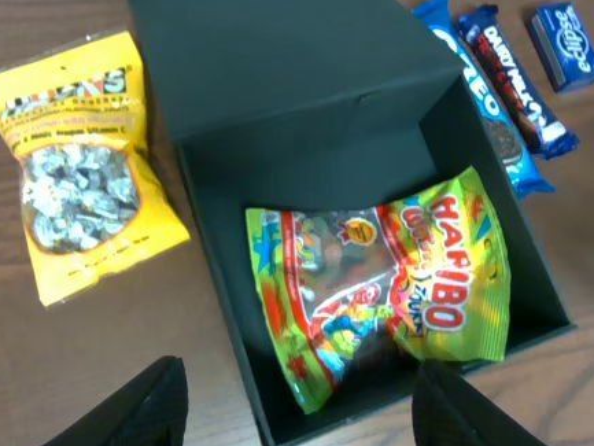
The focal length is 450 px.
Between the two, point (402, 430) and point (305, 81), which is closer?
point (305, 81)

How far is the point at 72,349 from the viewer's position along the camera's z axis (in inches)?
11.57

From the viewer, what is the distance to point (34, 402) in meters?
0.283

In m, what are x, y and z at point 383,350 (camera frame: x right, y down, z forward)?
(0.055, 0.082, 0.287)

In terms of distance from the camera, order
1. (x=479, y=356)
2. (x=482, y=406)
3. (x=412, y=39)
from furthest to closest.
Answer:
1. (x=412, y=39)
2. (x=479, y=356)
3. (x=482, y=406)

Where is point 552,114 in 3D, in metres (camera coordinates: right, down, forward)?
(0.213, -0.091, 0.370)

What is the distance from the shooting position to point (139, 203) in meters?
0.290

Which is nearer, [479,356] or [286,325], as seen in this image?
[479,356]

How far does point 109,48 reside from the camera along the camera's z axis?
0.313 m

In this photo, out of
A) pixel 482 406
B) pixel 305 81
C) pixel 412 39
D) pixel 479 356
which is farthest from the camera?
pixel 412 39

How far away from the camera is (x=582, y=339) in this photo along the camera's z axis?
1.150 ft

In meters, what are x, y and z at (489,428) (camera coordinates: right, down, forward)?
(0.028, 0.030, 0.064)

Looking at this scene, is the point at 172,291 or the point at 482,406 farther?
the point at 172,291

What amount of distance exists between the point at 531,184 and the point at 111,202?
30.4cm

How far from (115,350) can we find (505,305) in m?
0.251

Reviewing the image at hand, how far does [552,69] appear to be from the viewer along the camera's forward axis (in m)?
0.397

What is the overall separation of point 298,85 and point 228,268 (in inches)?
5.28

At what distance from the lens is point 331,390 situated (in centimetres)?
26.8

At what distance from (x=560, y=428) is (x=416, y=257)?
0.182 meters

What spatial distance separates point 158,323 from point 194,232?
68 mm

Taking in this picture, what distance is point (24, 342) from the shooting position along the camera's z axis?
0.290 m

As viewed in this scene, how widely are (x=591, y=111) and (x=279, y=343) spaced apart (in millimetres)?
355

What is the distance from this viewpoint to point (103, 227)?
28.5 centimetres
